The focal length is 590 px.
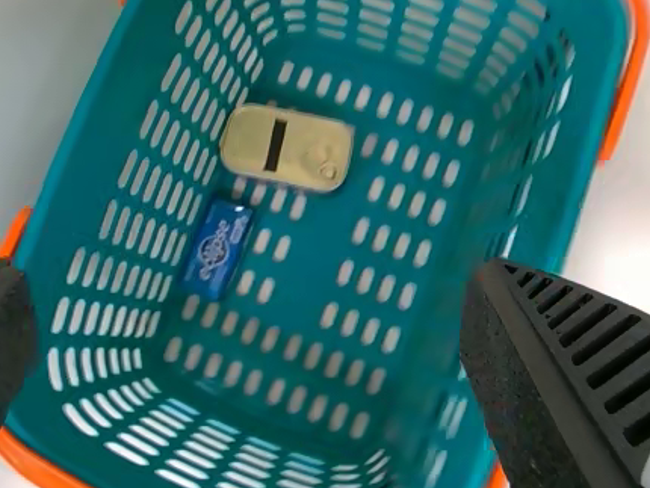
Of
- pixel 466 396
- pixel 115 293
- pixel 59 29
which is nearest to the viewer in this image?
pixel 466 396

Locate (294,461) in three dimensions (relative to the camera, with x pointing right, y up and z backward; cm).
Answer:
(-2.3, -15.6, -42.8)

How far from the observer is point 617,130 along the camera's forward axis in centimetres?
29.4

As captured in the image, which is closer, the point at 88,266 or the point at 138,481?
the point at 138,481

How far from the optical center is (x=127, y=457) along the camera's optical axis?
1.110 feet

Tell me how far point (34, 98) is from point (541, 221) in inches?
15.10

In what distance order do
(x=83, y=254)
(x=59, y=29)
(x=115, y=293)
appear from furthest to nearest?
1. (x=59, y=29)
2. (x=115, y=293)
3. (x=83, y=254)

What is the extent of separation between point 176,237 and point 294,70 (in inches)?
7.22

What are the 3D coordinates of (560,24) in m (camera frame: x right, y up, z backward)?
(0.141, 0.132, -0.357)

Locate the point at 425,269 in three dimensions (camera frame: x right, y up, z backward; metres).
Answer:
(0.081, -0.021, -0.489)

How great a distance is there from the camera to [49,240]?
30.3 centimetres

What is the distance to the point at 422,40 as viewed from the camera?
17.88 inches

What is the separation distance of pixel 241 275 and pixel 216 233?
43 mm

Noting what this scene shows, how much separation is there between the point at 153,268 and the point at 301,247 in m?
0.125

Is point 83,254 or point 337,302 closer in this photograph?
point 83,254

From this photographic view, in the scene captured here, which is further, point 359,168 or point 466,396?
point 359,168

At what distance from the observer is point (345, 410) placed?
477 mm

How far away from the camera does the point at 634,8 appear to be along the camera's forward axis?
306 millimetres

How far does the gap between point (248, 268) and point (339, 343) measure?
0.318 feet

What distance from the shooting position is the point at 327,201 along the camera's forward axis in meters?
0.498

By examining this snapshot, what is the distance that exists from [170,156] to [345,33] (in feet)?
0.605

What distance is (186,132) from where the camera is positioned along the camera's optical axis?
41.3cm

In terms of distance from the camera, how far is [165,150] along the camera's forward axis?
15.53 inches
